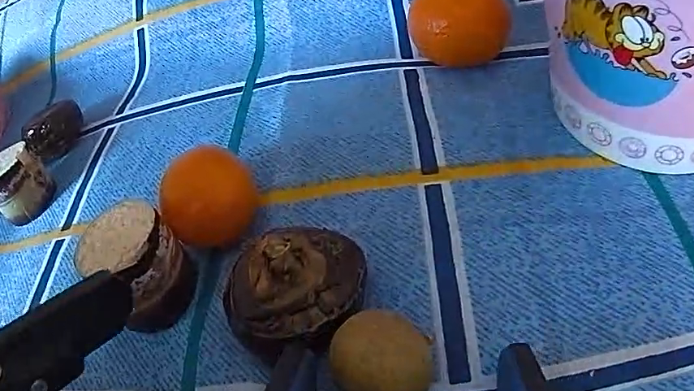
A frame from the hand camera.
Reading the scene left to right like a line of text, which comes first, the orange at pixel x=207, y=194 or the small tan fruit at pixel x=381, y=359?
The orange
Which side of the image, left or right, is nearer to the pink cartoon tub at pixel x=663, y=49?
Right
